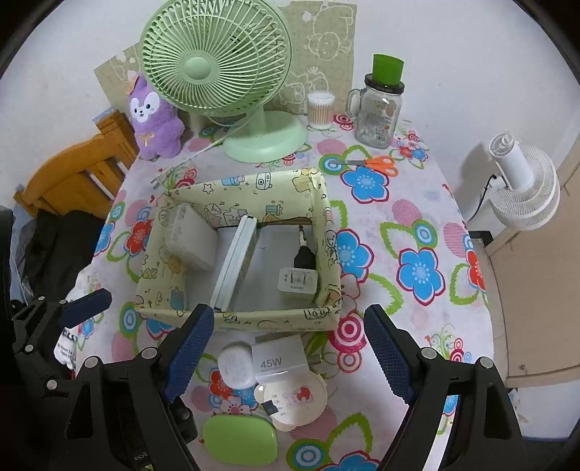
[request] How far into the scene is the white rounded case seen at (236, 368), counting from the camera (inches)? A rough figure will do.
[reply] 9 inches
[request] How far does the camera sit from the flat white case seen at (236, 265) (inches)? A rough figure will do.
[reply] 10 inches
[request] Give me the depth of the cartoon-print open box seen at (232, 319). Report lengths in inches. A rough figure will do.
[reply] 7 inches
